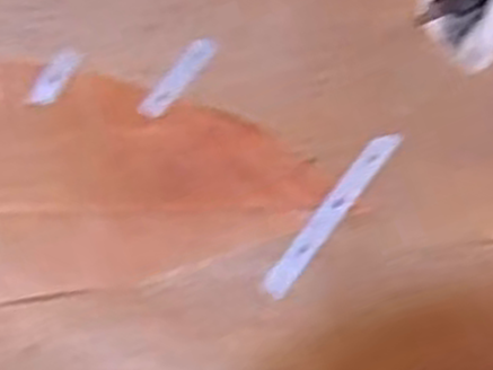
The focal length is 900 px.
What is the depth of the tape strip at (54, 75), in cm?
51.7
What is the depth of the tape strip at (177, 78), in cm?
51.9
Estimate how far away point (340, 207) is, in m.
0.50
